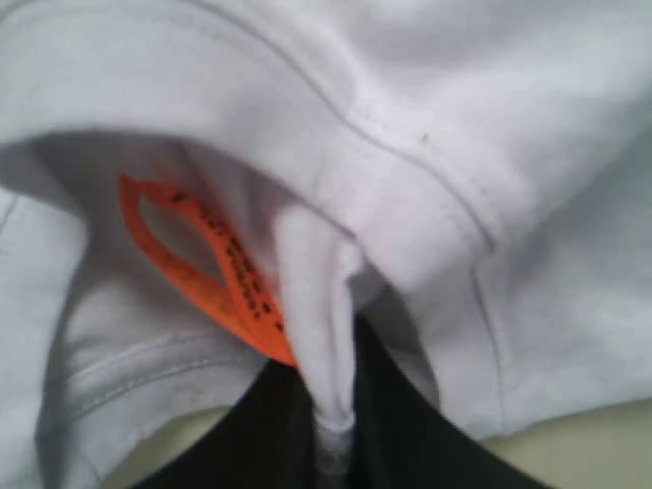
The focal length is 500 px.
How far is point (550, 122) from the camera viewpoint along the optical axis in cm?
10.4

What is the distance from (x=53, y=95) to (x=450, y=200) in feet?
0.266

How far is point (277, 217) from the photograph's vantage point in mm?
105

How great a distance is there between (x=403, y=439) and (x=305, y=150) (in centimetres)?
5.8

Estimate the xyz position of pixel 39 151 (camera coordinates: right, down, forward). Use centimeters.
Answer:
(-5.9, -1.5, 10.5)

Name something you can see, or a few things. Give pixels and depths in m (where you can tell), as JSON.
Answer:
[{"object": "T-shirt", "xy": [326, 337], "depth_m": 0.102}, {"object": "neck tag", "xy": [219, 269]}]

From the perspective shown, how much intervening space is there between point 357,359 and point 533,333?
4.8cm

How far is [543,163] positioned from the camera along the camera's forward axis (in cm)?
10.6

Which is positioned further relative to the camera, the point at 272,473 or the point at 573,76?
the point at 573,76

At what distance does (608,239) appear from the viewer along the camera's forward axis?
114 mm

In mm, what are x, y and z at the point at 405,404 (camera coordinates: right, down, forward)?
(13, 29, 79)

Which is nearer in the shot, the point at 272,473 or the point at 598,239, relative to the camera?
the point at 272,473

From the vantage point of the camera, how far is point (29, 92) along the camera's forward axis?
0.315 ft

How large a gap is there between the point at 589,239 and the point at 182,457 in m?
0.096

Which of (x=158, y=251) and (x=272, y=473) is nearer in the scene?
(x=272, y=473)

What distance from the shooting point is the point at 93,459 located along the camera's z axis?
130 mm

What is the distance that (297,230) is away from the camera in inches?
4.10

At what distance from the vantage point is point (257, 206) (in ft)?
0.350
